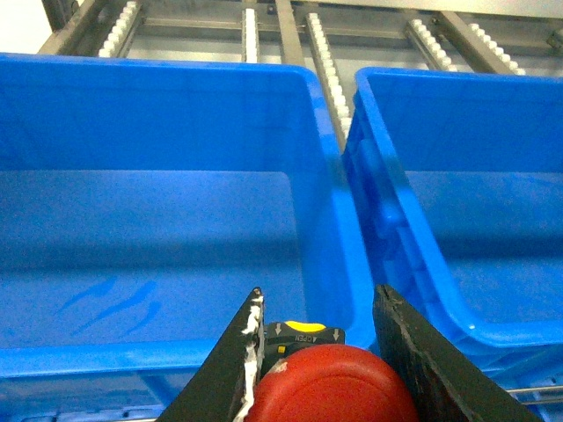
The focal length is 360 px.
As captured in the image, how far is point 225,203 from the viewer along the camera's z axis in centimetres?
47.6

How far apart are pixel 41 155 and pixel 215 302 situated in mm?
304

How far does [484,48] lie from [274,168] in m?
0.705

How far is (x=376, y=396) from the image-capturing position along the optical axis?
0.069 meters

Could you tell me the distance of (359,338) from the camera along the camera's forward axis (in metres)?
0.212

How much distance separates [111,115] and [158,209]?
0.412 feet

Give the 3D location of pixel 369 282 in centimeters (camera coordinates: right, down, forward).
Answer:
(5.4, 4.1, 23.9)

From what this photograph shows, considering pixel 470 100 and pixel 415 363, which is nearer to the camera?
pixel 415 363

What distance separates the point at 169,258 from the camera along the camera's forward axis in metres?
0.422

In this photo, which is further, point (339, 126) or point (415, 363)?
point (339, 126)

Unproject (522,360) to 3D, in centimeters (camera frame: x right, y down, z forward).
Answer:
(18.4, 11.0, 28.0)

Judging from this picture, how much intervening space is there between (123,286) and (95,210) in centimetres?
12.0

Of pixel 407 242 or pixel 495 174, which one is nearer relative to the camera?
pixel 407 242

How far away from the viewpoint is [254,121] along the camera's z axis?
0.442 metres

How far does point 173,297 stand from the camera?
15.43 inches

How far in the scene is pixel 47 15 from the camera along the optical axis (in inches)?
29.60

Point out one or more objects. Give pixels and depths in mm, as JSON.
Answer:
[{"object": "red mushroom-capped push button", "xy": [330, 398], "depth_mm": 67}]

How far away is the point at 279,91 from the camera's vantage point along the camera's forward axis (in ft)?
1.355
